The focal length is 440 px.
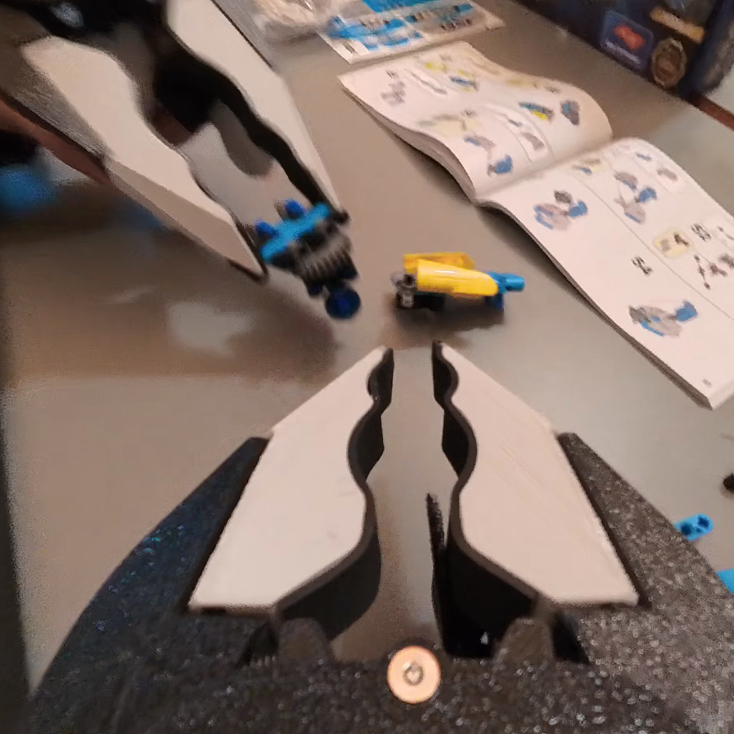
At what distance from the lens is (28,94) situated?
0.170 m

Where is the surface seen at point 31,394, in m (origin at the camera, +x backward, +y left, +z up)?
(-0.227, 0.154, -0.015)

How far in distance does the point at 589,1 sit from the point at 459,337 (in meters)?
0.370

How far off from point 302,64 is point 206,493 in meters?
0.425

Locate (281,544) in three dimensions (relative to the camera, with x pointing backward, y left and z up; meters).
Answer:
(-0.072, 0.013, -0.029)

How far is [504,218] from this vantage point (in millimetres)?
278

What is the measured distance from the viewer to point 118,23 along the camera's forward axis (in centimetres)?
19.7

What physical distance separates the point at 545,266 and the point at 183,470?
0.218 metres

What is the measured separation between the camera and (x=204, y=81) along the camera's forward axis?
0.665ft

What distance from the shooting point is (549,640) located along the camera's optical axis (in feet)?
0.174

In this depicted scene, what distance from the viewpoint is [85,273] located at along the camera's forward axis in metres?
0.271

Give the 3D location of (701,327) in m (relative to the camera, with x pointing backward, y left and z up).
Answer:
(-0.216, -0.180, 0.021)

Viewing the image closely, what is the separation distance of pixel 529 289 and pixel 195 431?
0.187m

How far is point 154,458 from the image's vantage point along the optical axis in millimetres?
202

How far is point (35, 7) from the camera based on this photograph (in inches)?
6.93

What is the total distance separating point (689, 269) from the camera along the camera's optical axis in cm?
23.8
